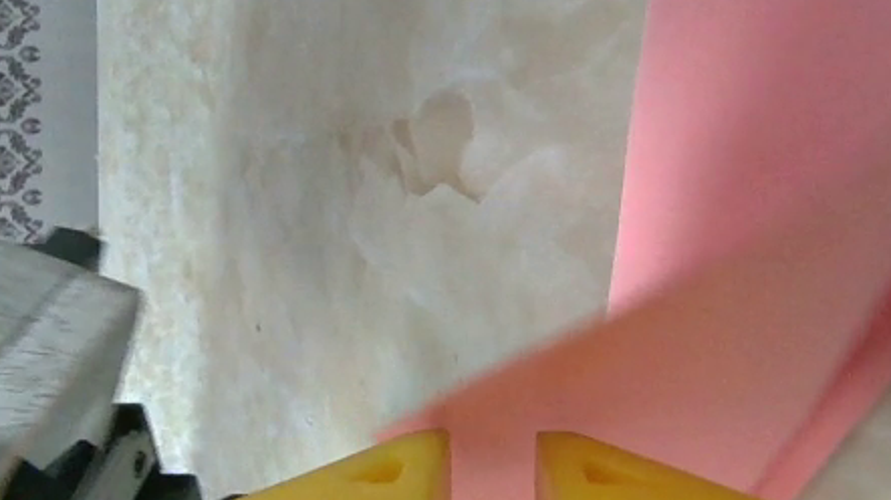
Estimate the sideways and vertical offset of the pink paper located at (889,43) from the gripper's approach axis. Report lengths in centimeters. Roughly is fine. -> 5 centimeters to the right, then 4 centimeters up
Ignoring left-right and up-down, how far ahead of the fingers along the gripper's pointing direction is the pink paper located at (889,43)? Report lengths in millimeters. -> About 32 millimeters
